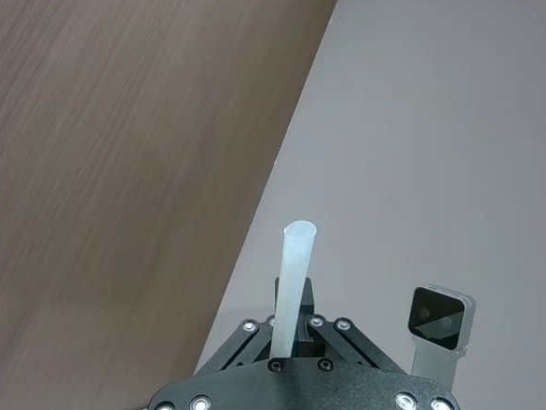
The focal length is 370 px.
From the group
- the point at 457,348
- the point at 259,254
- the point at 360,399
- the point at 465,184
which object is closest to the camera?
the point at 360,399

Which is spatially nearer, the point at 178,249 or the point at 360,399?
the point at 360,399

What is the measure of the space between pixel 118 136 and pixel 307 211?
0.438 m

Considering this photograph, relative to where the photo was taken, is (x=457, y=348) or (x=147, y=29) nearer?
(x=457, y=348)

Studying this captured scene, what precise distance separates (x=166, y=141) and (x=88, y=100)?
0.144m

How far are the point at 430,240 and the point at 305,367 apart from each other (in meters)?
0.629

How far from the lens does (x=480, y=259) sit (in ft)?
2.017

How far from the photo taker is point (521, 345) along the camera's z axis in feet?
1.839

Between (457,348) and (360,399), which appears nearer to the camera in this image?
(360,399)

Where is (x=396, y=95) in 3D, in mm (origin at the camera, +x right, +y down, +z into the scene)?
(255, -226, 753)

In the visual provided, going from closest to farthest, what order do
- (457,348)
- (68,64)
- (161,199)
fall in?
1. (457,348)
2. (68,64)
3. (161,199)

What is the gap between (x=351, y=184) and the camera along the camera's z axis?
0.762m

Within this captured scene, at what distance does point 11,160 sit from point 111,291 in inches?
9.61

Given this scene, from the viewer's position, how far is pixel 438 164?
0.682 meters

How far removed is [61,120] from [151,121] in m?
0.134

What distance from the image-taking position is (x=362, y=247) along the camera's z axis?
0.724m

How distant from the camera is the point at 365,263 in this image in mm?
715

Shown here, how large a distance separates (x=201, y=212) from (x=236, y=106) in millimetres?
208

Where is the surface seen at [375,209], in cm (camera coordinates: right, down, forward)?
(20.3, 0.9, 72.7)

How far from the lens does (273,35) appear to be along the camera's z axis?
72.8cm

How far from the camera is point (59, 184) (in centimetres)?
41.7

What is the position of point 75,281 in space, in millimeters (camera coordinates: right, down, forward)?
(-256, 100, 475)

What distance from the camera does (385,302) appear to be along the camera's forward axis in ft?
2.231
